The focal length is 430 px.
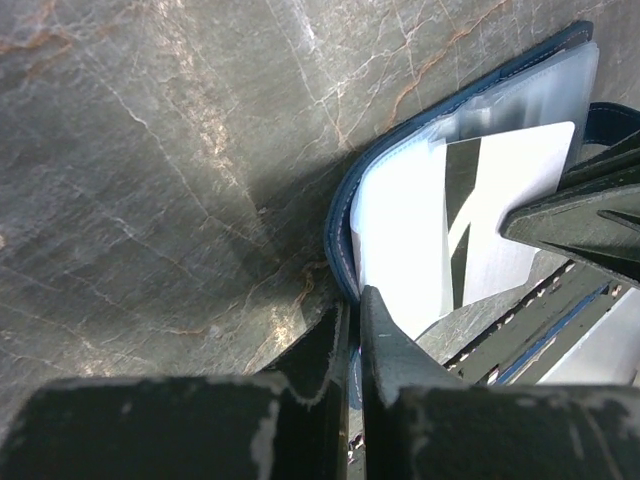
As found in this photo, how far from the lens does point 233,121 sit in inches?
4.17

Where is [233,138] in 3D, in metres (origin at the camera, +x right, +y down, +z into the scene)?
(-0.021, -0.025, 0.108)

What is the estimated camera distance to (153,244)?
10.8 cm

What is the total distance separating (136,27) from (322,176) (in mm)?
59

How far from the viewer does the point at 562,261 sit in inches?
10.55

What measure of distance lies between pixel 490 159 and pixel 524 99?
28mm

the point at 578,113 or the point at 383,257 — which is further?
the point at 578,113

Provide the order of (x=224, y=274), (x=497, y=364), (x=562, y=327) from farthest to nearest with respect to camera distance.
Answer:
1. (x=562, y=327)
2. (x=497, y=364)
3. (x=224, y=274)

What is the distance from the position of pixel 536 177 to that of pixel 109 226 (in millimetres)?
143

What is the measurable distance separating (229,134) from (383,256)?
67mm

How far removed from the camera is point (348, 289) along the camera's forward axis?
136 millimetres

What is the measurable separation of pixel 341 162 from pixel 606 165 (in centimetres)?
10.7

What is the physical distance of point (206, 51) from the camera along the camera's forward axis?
0.314ft

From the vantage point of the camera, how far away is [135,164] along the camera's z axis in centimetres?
9.8

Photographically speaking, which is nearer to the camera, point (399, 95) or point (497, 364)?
point (399, 95)

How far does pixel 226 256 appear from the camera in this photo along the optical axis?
0.399 ft

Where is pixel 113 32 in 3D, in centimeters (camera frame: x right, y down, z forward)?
(-3.9, -3.9, 8.5)

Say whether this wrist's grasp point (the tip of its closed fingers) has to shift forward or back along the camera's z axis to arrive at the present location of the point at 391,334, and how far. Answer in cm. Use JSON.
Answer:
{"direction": "back", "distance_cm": 5.0}

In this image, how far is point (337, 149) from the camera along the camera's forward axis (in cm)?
12.7

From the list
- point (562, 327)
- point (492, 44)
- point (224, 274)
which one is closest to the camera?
point (224, 274)

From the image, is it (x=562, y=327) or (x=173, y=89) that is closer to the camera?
(x=173, y=89)

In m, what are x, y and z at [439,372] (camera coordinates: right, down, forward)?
(0.021, 0.024, 0.075)

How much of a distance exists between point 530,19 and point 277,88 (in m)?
0.105

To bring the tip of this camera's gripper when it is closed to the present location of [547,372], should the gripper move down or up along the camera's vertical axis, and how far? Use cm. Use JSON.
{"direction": "down", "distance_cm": 9.2}

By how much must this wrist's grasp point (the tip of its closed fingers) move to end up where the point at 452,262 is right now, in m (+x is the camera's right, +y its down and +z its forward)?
(0.041, -0.010, 0.020)

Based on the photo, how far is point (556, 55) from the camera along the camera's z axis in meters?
0.158

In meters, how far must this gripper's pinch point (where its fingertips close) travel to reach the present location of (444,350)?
0.100
